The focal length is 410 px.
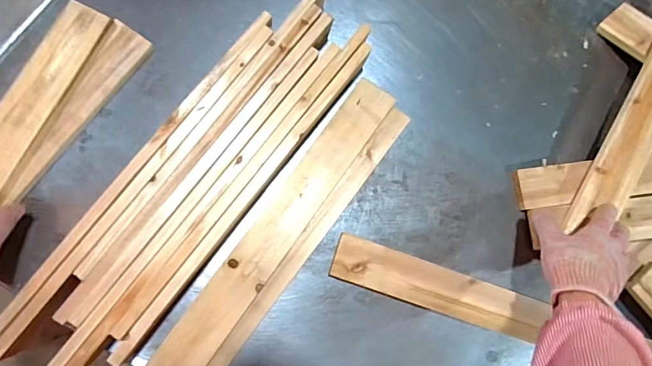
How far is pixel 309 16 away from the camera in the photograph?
0.537 meters

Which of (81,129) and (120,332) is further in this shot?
(81,129)

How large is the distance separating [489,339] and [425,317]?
0.300 ft

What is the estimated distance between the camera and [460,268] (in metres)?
0.580

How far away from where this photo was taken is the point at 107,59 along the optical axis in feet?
1.728

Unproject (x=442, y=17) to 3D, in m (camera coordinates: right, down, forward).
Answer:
(0.183, -0.260, 0.644)

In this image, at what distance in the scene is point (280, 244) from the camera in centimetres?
52.3

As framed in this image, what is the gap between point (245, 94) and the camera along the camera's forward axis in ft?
1.684

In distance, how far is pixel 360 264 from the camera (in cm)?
54.5

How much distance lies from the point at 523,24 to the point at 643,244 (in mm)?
375

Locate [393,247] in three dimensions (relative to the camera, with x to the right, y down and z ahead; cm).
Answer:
(9.5, 9.1, 56.9)

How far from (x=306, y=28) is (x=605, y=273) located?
46.7cm

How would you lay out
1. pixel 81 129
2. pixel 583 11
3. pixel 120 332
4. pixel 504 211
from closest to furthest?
pixel 120 332, pixel 81 129, pixel 504 211, pixel 583 11

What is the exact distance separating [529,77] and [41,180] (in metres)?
0.712

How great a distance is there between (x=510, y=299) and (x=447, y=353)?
11.5 centimetres

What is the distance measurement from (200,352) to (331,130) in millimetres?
326

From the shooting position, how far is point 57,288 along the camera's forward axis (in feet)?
1.480

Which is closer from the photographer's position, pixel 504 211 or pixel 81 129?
pixel 81 129

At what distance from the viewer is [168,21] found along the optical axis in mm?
558

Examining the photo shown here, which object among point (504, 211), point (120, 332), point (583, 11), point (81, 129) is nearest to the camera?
point (120, 332)

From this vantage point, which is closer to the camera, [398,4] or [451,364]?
[451,364]

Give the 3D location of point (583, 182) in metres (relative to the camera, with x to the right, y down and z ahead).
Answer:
(0.367, -0.001, 0.589)

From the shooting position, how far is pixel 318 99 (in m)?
0.530
